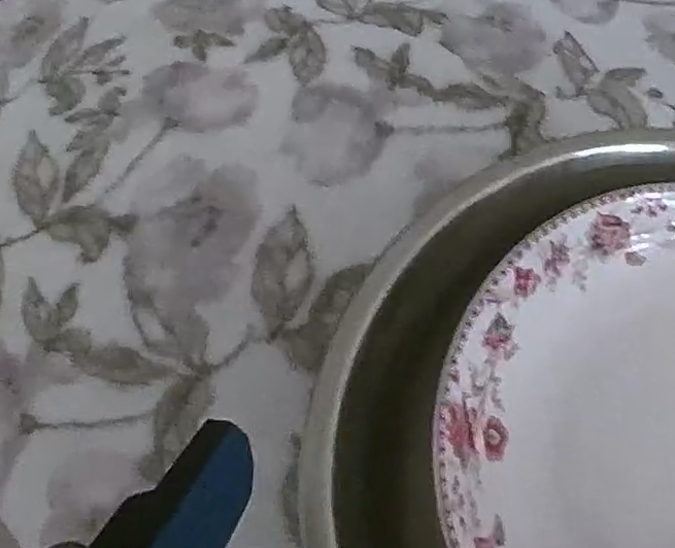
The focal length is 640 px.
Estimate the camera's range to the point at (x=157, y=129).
roughly 298 millimeters
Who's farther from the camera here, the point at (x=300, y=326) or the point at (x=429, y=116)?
the point at (x=429, y=116)
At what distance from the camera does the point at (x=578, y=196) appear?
roughly 194 millimeters
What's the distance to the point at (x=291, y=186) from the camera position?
roughly 273 millimeters
